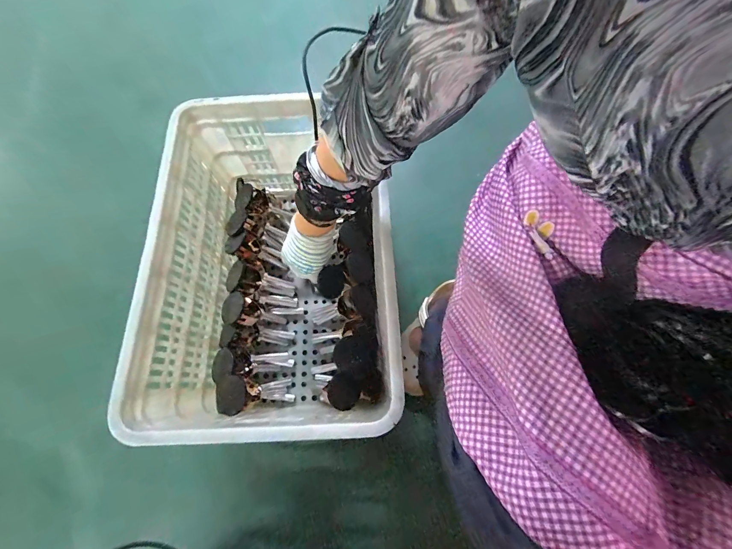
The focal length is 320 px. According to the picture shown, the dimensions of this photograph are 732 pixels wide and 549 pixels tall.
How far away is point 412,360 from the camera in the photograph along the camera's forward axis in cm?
63.0

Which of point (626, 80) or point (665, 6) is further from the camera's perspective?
point (626, 80)

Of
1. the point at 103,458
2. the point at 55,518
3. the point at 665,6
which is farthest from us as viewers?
the point at 103,458

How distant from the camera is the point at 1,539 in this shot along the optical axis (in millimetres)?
588

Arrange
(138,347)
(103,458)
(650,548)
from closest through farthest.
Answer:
(650,548)
(138,347)
(103,458)

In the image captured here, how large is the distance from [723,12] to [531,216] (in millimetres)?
217

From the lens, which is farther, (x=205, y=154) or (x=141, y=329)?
(x=205, y=154)

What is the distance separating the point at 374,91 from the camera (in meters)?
0.264

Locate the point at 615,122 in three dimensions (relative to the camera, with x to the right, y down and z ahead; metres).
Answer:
(0.139, -0.085, 0.177)

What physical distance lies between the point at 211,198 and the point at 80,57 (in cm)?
35.4

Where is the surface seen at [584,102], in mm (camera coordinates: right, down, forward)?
(122, -96, 178)

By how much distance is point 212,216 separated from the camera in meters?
0.645

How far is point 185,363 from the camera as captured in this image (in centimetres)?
53.7

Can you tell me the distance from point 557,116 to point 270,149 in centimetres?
58.3

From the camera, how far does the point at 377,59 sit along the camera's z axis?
0.805 ft

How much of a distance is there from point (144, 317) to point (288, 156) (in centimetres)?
41.5

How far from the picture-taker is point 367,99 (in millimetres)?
276

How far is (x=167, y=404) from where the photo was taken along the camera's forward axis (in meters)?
0.487

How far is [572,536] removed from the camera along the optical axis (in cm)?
23.2

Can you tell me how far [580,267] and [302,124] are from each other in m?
0.515

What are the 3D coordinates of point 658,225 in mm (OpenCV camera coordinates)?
(193, -32, 209)

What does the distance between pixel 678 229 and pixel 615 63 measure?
0.121 m

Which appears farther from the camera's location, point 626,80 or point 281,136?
point 281,136
